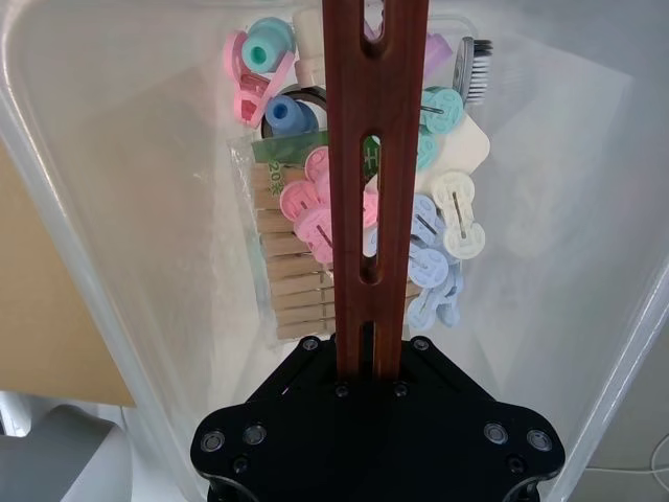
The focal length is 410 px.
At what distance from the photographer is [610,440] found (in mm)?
1190

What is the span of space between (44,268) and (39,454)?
234mm

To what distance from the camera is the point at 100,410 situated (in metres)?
0.55

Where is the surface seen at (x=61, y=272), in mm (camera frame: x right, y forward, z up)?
(-279, 419, -22)

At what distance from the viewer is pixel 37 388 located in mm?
476

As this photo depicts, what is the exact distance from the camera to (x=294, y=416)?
11.4 centimetres

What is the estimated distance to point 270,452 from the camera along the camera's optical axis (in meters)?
0.10

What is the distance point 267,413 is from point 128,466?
1.888ft

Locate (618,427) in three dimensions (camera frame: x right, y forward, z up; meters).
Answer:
(0.821, 1.166, -0.504)

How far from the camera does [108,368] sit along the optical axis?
0.46m

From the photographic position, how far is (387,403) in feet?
0.39

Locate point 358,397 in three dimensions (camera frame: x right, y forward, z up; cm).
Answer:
(0.8, 12.0, -4.3)

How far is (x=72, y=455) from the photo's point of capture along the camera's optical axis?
485mm

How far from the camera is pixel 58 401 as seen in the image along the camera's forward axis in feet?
1.75
